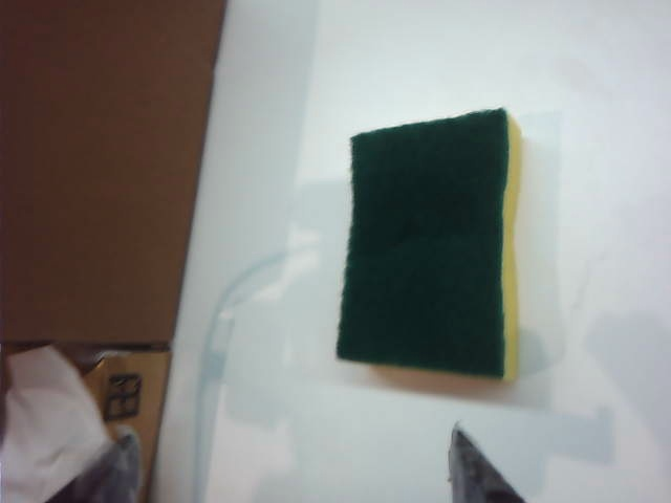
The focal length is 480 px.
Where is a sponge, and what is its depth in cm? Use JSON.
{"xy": [431, 257], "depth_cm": 19.2}
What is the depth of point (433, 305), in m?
0.19
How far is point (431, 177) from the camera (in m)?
0.20
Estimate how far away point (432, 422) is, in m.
0.21
